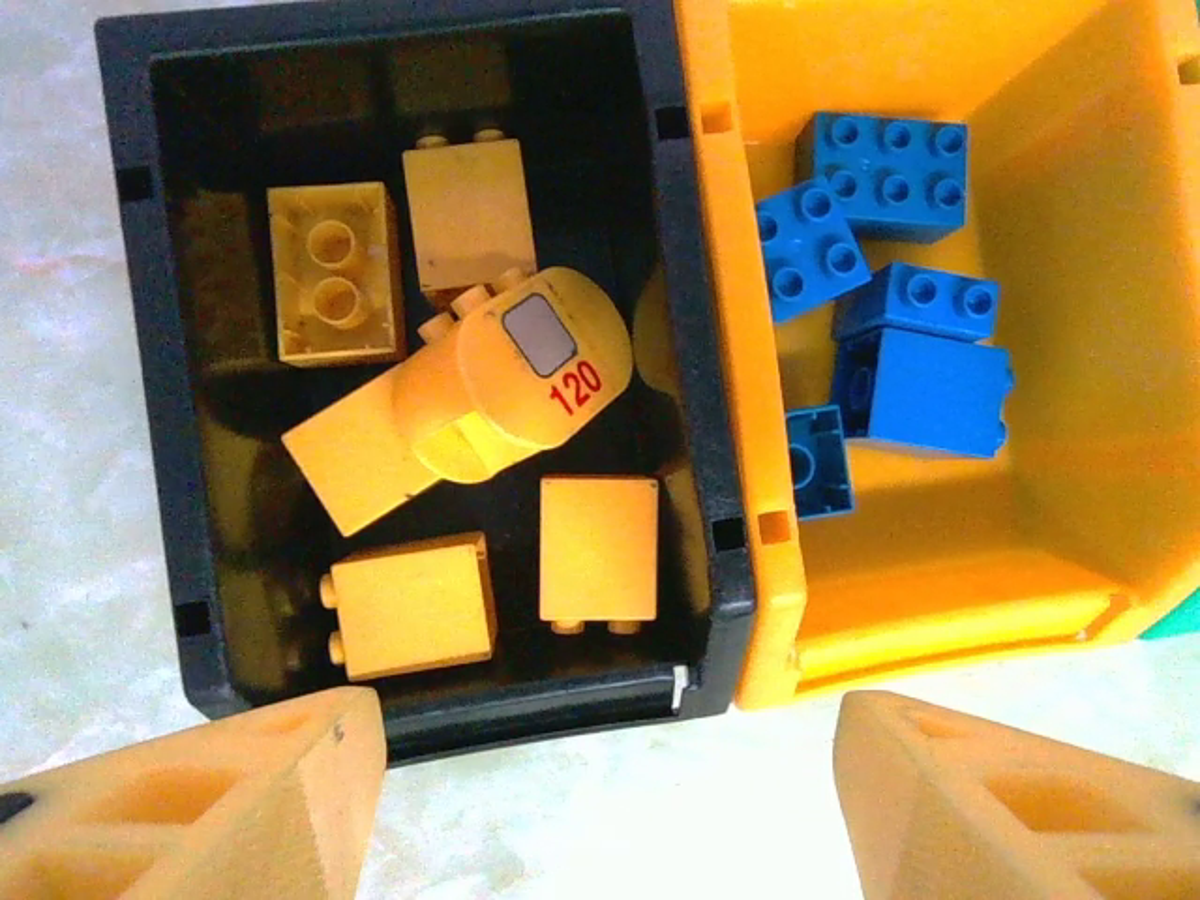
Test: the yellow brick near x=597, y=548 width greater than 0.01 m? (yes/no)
Yes.
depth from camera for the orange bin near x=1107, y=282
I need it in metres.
0.192
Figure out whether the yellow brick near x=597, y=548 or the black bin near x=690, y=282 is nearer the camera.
black bin
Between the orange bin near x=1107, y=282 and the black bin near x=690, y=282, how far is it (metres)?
0.120
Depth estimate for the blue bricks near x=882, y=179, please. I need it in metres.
0.219
